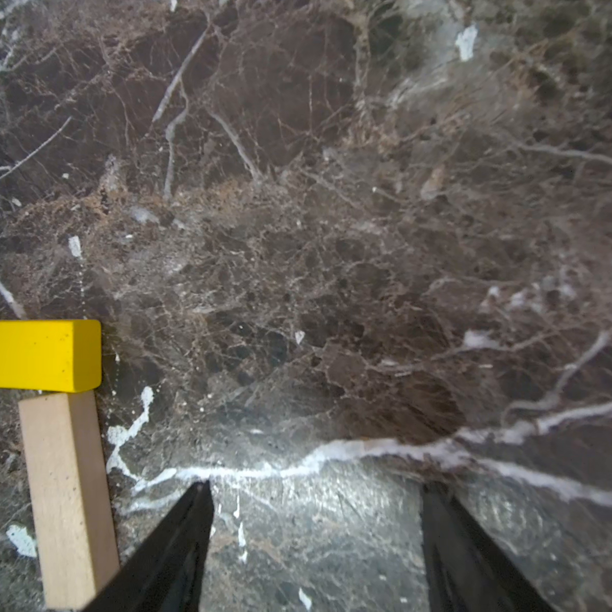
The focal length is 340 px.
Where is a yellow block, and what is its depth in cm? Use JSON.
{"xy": [44, 355], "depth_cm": 15.4}
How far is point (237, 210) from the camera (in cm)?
14.7
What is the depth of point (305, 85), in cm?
13.9
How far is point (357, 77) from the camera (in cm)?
13.4
